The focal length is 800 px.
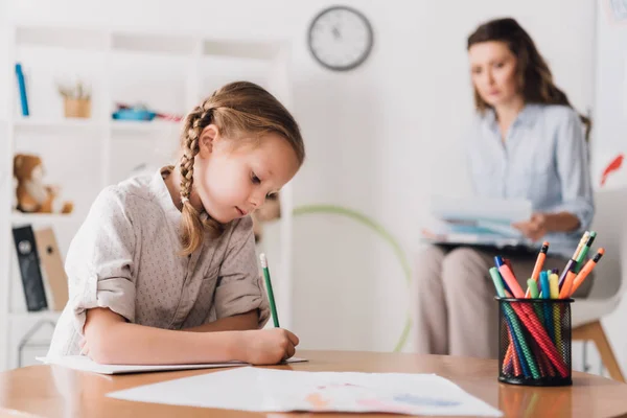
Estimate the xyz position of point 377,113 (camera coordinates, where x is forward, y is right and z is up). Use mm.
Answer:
(3428, 275, 409)

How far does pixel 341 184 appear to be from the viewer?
339 centimetres

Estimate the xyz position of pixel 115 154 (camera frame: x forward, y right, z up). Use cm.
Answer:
(314, -78, 21)

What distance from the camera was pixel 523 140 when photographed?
3.35 m

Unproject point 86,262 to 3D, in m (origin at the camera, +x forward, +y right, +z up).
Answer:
(1.16, -0.33, -0.08)

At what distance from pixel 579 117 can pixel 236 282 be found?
2.41 m

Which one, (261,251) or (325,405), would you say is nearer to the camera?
(325,405)

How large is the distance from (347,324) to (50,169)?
135 centimetres

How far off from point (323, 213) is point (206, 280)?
6.68 feet

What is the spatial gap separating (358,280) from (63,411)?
270cm

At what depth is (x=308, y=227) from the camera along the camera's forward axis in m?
3.37

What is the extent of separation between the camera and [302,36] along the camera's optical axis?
11.1 feet

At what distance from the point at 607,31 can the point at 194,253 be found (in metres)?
2.68

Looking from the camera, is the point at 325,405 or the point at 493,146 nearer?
the point at 325,405

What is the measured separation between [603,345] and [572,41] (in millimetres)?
1308

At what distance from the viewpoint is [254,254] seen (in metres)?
1.45

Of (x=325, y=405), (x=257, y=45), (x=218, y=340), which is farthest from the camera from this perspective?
(x=257, y=45)

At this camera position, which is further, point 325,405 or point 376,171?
point 376,171

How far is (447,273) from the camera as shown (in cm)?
315

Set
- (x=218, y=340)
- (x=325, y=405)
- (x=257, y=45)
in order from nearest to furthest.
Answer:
(x=325, y=405)
(x=218, y=340)
(x=257, y=45)

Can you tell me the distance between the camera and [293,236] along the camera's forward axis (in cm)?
334

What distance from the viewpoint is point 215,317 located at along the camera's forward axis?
1413mm

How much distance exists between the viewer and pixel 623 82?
3359mm
